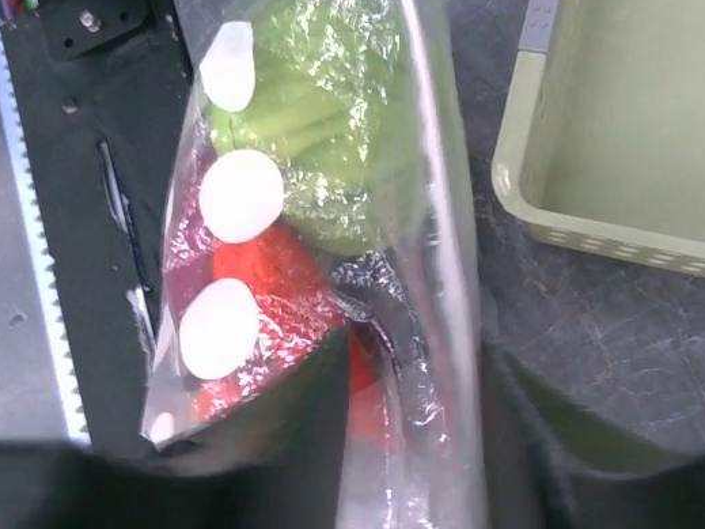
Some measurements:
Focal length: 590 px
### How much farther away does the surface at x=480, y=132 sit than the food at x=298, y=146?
15 cm.

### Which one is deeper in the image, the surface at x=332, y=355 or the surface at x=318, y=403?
The surface at x=332, y=355.

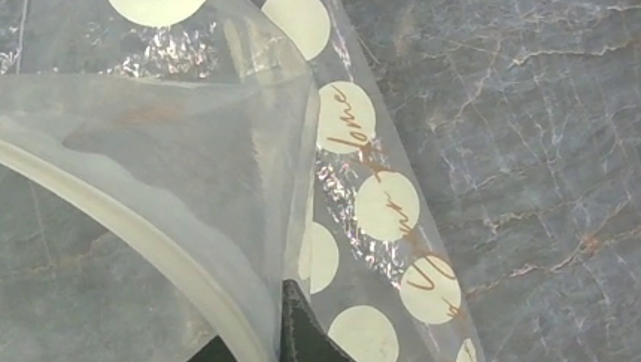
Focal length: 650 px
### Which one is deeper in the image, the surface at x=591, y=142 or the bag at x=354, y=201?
The surface at x=591, y=142.

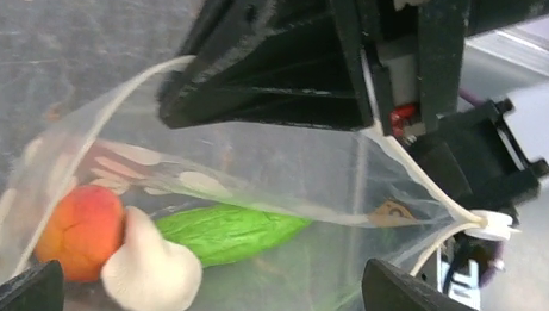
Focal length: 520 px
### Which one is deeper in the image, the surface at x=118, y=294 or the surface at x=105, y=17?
The surface at x=105, y=17.

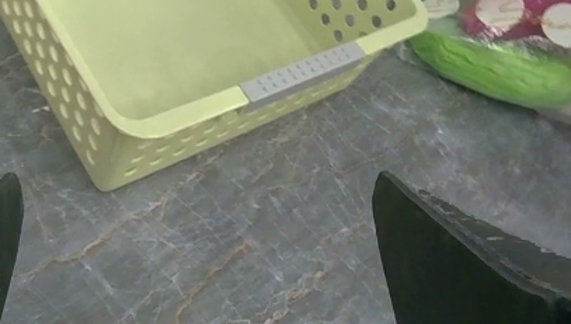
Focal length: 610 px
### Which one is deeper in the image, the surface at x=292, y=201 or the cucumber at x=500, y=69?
The cucumber at x=500, y=69.

